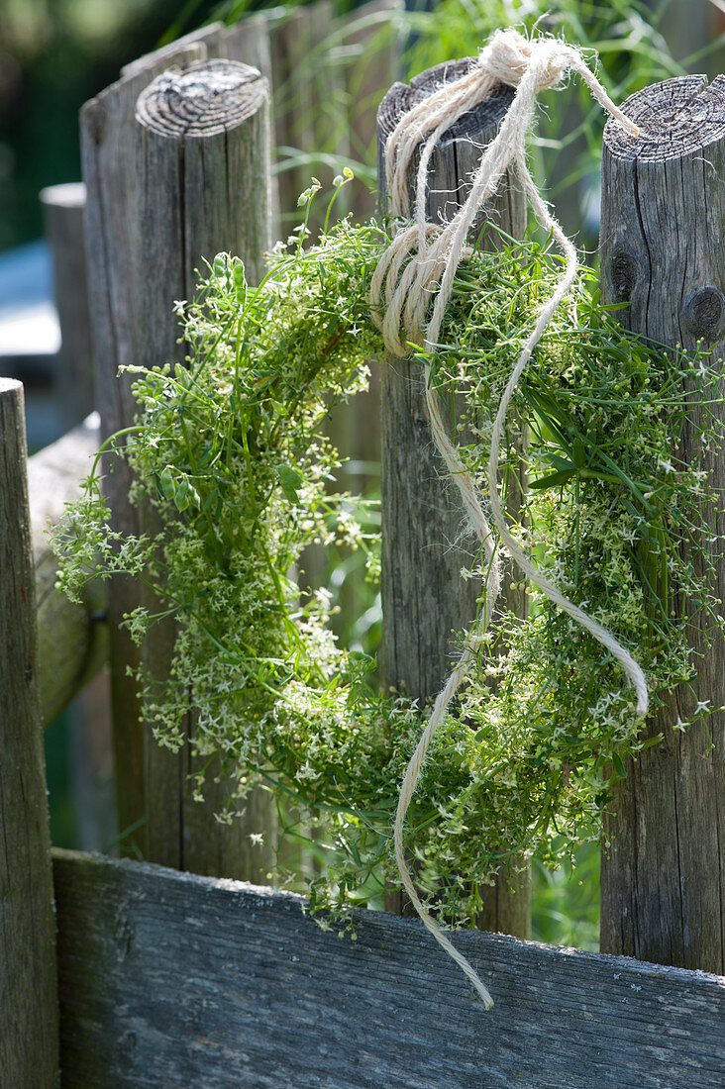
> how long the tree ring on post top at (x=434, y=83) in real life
61 millimetres
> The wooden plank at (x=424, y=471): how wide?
66 millimetres
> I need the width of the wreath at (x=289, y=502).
265 millimetres
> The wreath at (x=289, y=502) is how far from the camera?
719 millimetres
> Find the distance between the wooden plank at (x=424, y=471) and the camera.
701 millimetres
